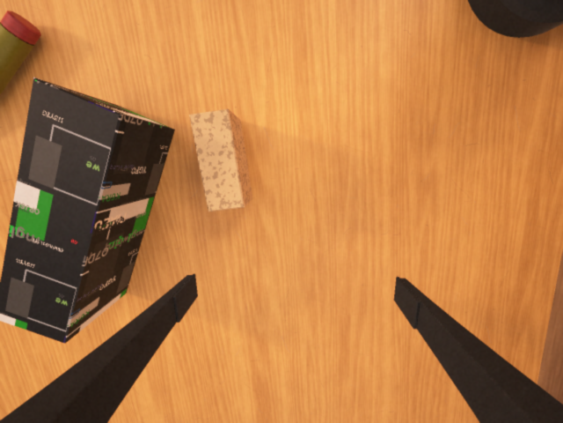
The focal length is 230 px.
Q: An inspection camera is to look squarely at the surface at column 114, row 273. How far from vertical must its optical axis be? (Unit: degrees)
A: 90
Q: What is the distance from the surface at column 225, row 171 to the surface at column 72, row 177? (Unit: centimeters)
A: 8
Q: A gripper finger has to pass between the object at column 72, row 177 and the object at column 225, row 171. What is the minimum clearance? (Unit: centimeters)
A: 3
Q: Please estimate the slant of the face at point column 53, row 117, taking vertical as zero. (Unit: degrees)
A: 90
